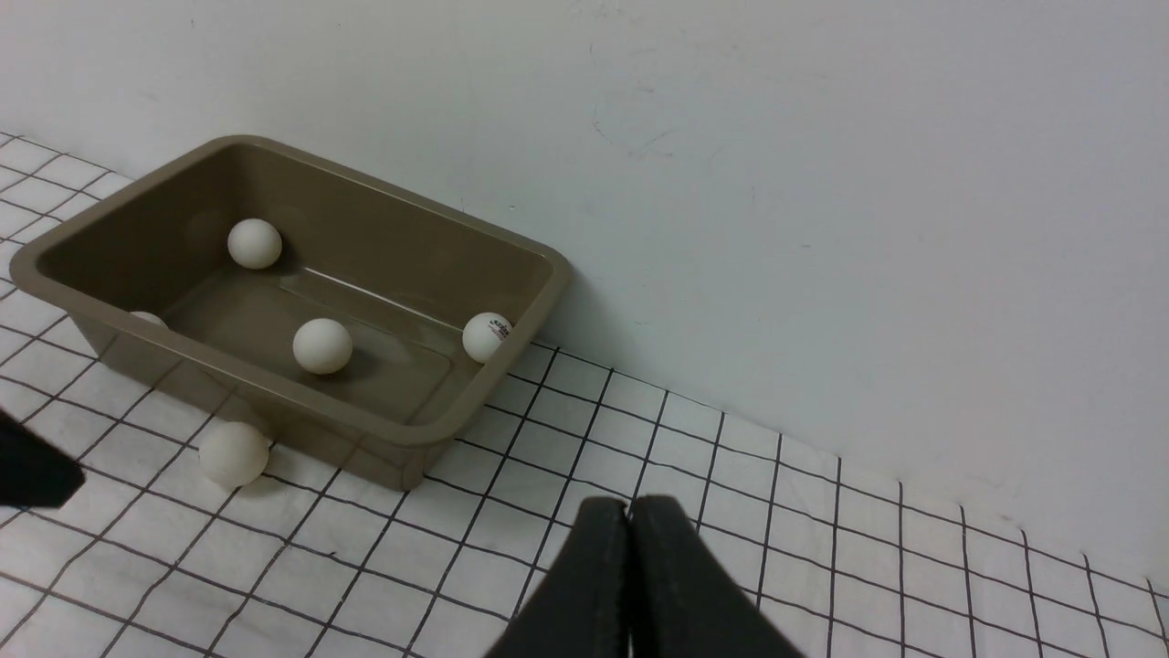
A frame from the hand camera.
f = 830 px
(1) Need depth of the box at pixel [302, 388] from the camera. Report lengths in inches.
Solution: About 18.9 inches from the camera.
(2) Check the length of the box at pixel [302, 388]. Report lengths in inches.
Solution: It's about 11.9 inches long.
